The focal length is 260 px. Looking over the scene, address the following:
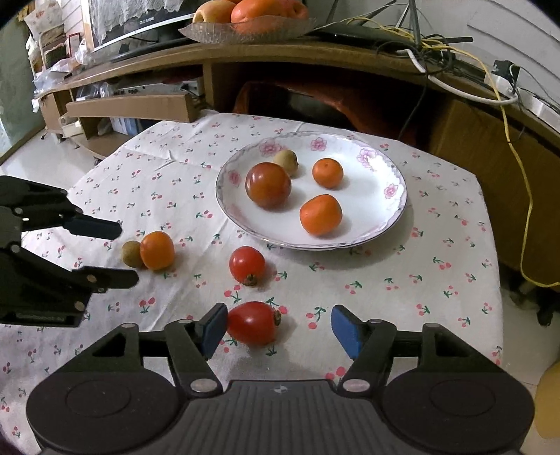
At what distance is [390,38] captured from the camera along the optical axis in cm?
32.3

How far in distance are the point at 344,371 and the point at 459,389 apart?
0.387ft

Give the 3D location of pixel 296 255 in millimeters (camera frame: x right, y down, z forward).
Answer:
(12, 8, 216)

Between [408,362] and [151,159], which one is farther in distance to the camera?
[151,159]

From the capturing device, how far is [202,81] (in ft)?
1.316

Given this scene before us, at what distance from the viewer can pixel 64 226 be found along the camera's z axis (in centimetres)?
15.6

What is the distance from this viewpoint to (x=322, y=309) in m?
0.184

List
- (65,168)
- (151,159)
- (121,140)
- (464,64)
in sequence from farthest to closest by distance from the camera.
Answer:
1. (65,168)
2. (121,140)
3. (464,64)
4. (151,159)

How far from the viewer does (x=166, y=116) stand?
420 millimetres

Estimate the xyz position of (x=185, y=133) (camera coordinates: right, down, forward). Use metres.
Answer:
(-0.162, -0.189, 0.384)

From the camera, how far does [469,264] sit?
0.651ft

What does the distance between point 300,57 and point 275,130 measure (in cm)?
12.2

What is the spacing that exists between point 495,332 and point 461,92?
0.920ft

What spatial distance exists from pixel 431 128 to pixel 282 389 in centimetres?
53.0

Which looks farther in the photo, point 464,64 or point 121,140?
point 121,140

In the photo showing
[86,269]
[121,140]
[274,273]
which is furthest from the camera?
[121,140]

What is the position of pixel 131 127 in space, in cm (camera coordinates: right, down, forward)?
(-47.5, -37.3, 65.4)

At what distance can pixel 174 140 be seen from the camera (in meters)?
0.370

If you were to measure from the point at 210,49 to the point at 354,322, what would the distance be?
1.391ft

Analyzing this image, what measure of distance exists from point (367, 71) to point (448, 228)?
0.247 metres

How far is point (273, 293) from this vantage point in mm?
196

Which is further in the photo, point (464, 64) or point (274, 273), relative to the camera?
point (464, 64)

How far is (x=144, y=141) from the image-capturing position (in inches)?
14.57
